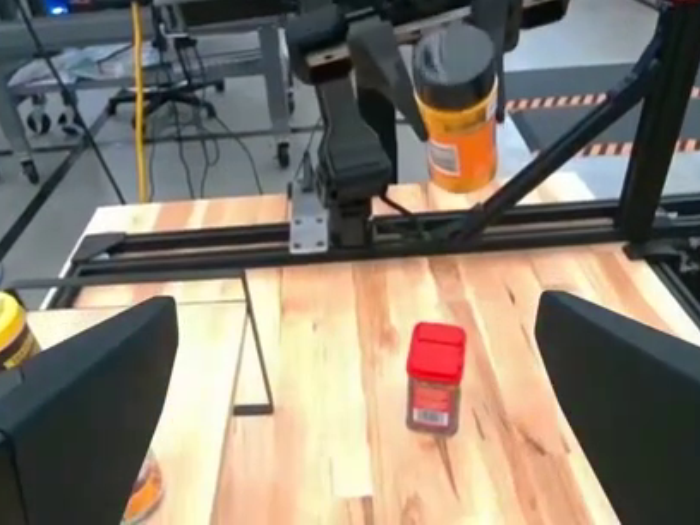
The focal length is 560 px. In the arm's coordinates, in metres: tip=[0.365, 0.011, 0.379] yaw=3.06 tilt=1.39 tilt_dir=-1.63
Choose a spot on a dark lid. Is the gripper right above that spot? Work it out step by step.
Dark lid: pixel (453, 52)
Where the gripper would land: below the image
Offset right in the image ≈ 0.064 m
Offset up in the image ≈ 0.224 m
Image right, in the arm's axes = (cos(yaw), sin(yaw)) = (cos(3.06), sin(3.06)) = (-0.997, 0.082)
Image up, in the arm's axes = (-sin(yaw), cos(yaw)) = (-0.082, -0.997)
Move = offset right × image right + offset up × image up = 0.064 × (-0.997, 0.082) + 0.224 × (-0.082, -0.997) = (-0.082, -0.218) m
Goal = tip + move = (0.365, 0.011) + (-0.082, -0.218) = (0.283, -0.207) m
Distance to move = √((-0.082)² + (-0.218)²) = 0.233 m
Lined up (within 0.02 m)? 0.233 ≥ 0.02, so no
